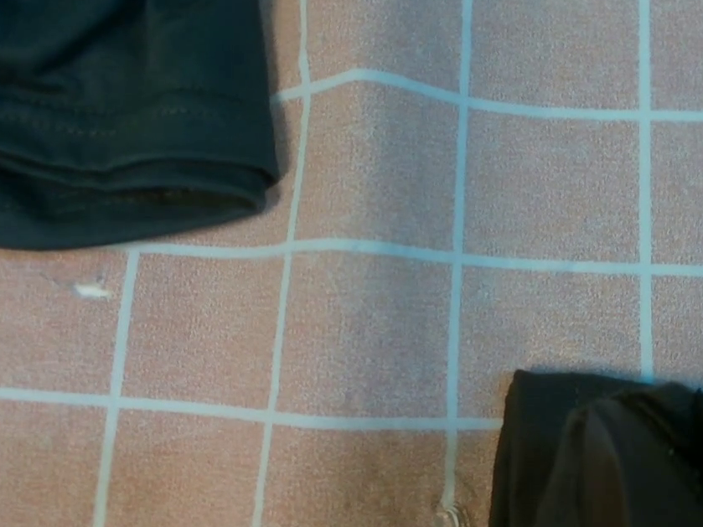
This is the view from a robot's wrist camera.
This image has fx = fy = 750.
Query: Given 40 cm, is pixel (134,488) nearer the camera than that? Yes or no?
Result: Yes
Query: Tell me the distance from the viewpoint to pixel (572,67). Give it in cm.
Result: 19.0 cm
Query: Range to pixel (569,238)? Give it in cm.
Result: 18.4 cm
